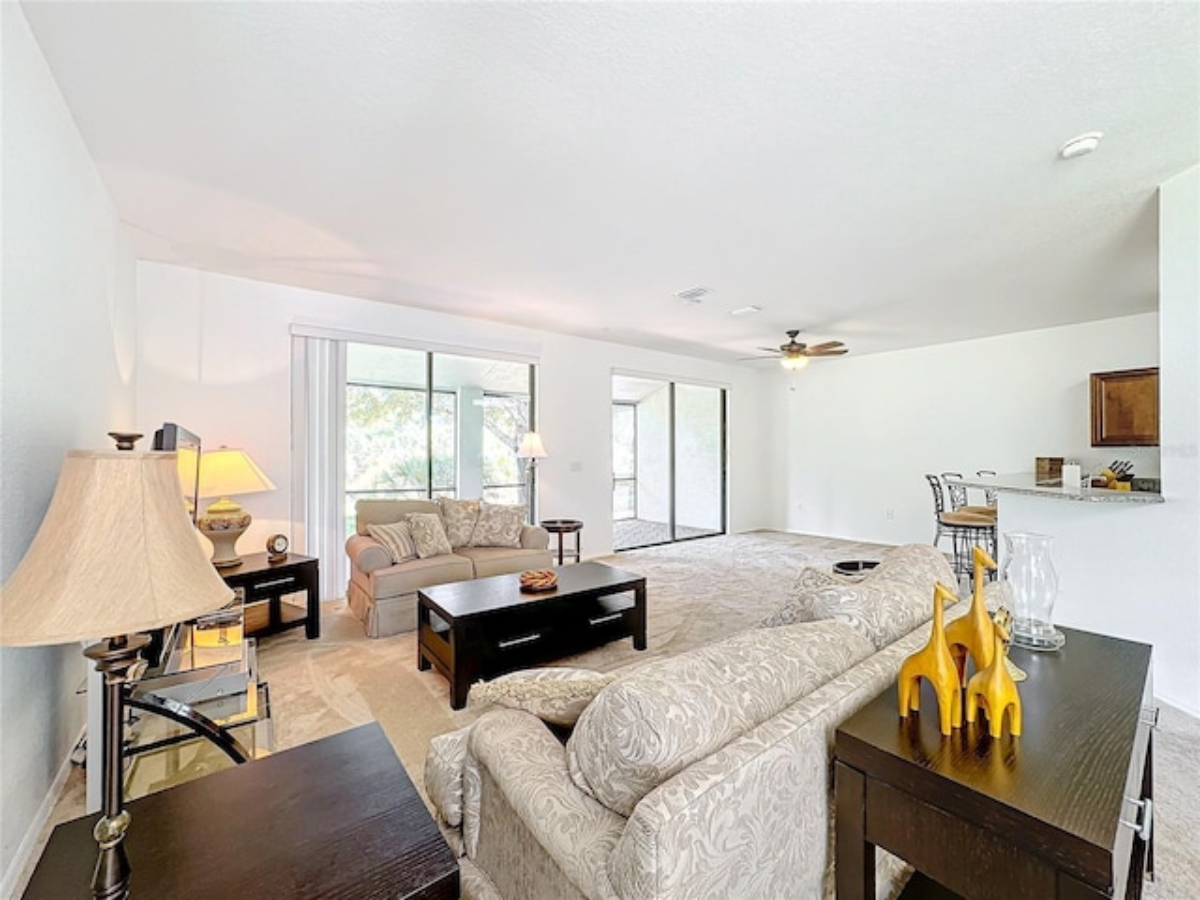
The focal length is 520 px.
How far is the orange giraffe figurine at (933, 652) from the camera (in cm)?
108.1
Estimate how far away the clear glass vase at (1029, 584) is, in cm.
151.0
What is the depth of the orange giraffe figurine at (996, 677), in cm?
104.7
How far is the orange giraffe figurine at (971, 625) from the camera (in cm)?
116.7
